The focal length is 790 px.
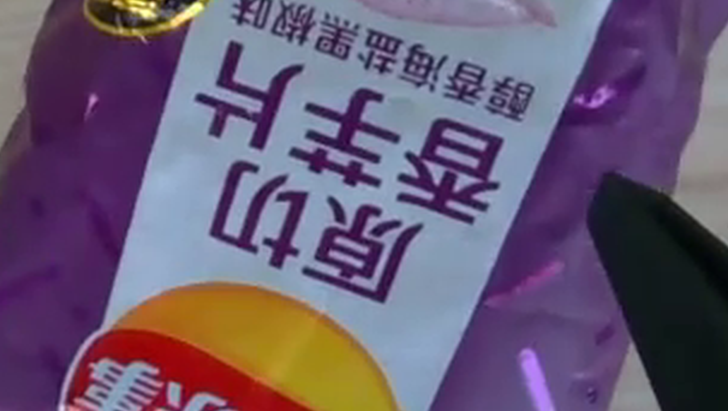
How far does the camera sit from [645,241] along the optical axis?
118mm

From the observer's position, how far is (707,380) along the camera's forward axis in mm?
102

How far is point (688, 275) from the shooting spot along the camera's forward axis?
10.9cm

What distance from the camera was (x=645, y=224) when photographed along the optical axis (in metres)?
0.12
